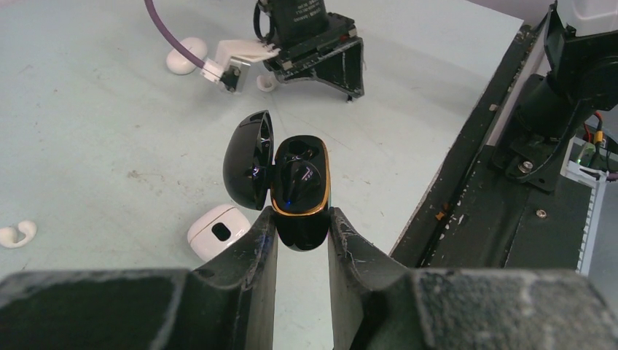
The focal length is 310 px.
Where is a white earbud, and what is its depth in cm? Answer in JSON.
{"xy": [224, 225], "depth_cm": 28.1}
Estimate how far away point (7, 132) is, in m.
0.361
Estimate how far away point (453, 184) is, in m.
0.355
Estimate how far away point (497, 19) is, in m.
0.540
